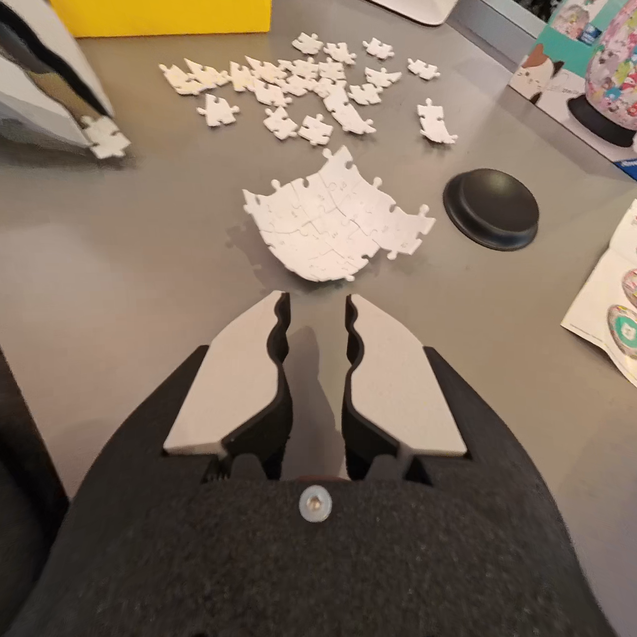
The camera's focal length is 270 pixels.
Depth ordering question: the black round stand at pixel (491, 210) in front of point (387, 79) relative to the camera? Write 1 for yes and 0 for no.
1

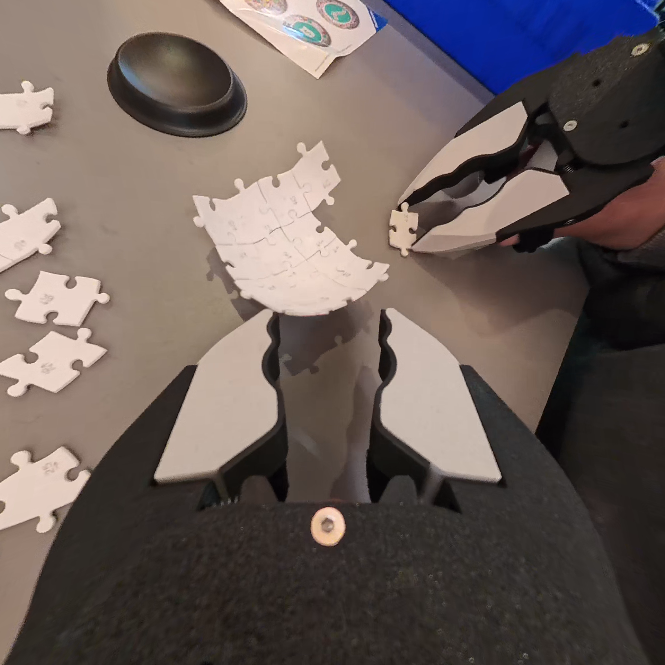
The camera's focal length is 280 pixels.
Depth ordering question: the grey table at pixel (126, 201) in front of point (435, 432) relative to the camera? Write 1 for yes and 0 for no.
0

